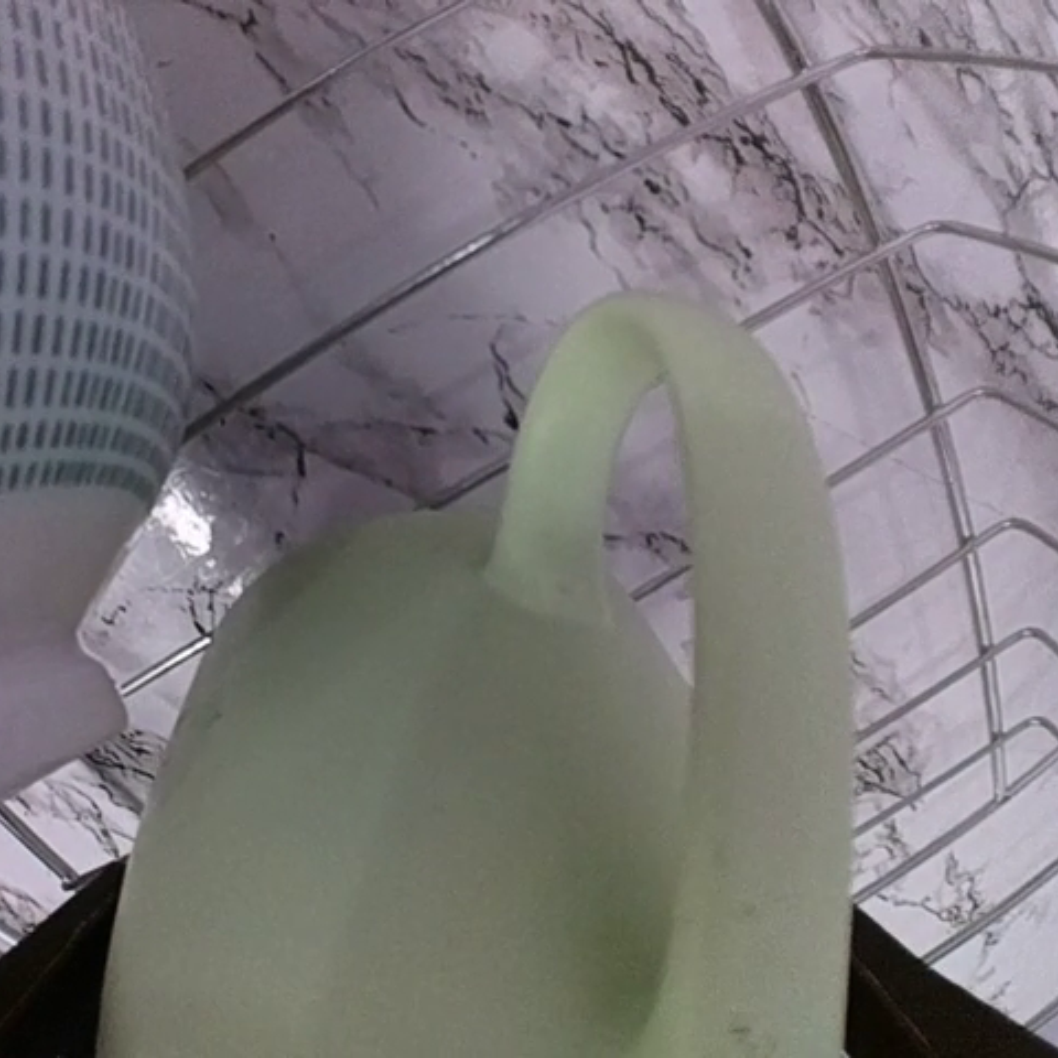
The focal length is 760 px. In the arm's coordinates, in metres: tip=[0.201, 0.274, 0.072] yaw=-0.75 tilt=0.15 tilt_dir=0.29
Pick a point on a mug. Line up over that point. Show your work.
Mug: pixel (448, 816)
Spot straight below the gripper: (417, 680)
Offset right in the picture: about -0.002 m
Offset up in the picture: about 0.035 m, after correcting for the viewing angle (in raw pixels, the point is below the landing spot)
Picture right, in the arm's axes = (cos(yaw), sin(yaw)) = (cos(-0.75), sin(-0.75)) = (0.732, -0.682)
Picture up, in the arm's axes = (-sin(yaw), cos(yaw)) = (0.682, 0.732)
Move = offset right * picture right + offset up * picture up = -0.002 * (0.732, -0.682) + 0.035 * (0.682, 0.732) = (0.022, 0.027) m
New position = tip + move = (0.201, 0.274) + (0.022, 0.027) = (0.223, 0.301) m
Distance to move = sqrt(0.022^2 + 0.027^2) = 0.035 m
Already lined up (within 0.02 m)? 0.035 >= 0.02, so no
